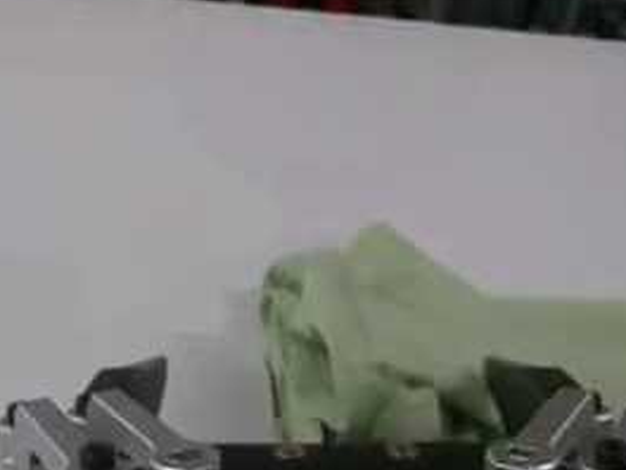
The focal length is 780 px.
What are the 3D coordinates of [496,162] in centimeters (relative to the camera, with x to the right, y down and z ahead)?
(9.8, -3.9, 42.2)

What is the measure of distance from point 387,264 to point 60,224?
0.449ft

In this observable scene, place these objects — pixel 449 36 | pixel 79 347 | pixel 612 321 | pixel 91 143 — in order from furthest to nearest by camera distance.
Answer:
pixel 449 36, pixel 91 143, pixel 612 321, pixel 79 347

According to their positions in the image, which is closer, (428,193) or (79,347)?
(79,347)

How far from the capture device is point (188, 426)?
255 millimetres

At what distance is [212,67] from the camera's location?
46.5cm

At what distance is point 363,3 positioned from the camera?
1.20 metres

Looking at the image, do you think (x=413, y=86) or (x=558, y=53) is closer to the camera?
(x=413, y=86)

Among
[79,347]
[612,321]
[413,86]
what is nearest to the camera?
[79,347]

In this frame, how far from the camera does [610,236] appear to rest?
1.248ft

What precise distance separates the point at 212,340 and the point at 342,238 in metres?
0.09

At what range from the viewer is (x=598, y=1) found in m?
1.24

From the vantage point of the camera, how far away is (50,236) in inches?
12.48

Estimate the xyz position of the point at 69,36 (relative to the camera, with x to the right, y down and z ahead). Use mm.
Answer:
(-150, -122, 469)

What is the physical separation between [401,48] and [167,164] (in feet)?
0.74

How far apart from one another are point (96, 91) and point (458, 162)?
7.86 inches

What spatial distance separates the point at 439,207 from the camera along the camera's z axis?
0.38 metres

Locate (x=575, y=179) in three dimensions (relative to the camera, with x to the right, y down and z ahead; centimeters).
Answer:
(13.9, -3.0, 42.0)

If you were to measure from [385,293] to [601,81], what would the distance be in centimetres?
31.7

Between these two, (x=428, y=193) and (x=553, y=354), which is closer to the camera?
(x=553, y=354)

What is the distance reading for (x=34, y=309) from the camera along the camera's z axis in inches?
11.14

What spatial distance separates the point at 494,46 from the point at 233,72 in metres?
0.21

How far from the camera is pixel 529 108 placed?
0.48 m
